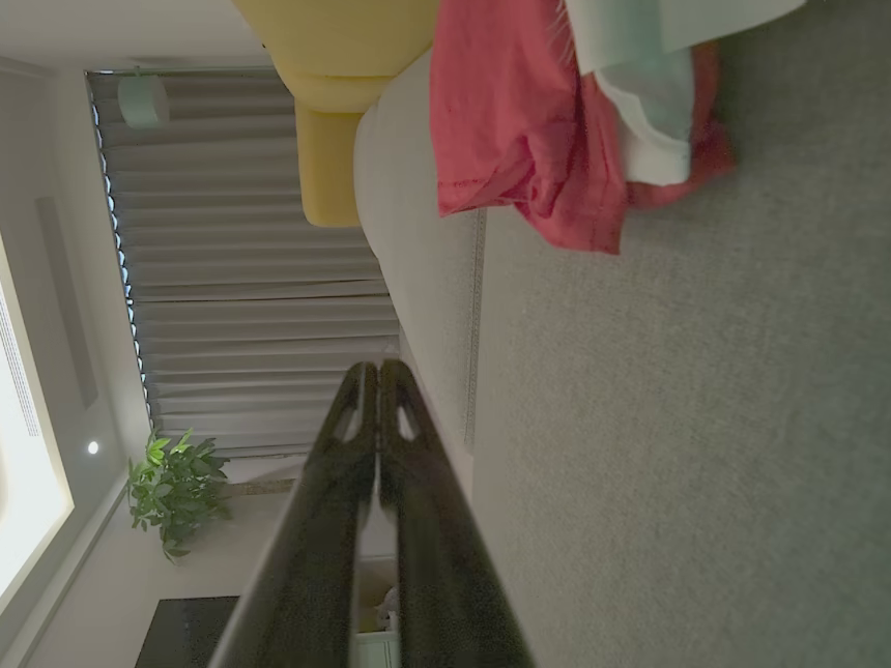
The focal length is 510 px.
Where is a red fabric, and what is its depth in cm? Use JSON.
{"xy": [522, 117], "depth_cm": 16.6}
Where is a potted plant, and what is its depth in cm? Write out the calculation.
Location: (177, 477)
Edge pixels: (133, 526), (215, 456)
Size in pixels = sqrt((215 - 133)**2 + (526 - 456)**2) = 108 px
Actual size ~ 73.8 cm
Depth = focal length * actual size / size in pixels = 510 * 73.8 / 108 = 348.5 cm
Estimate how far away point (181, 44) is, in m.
2.473
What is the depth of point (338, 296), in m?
3.851
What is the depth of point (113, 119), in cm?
338.3
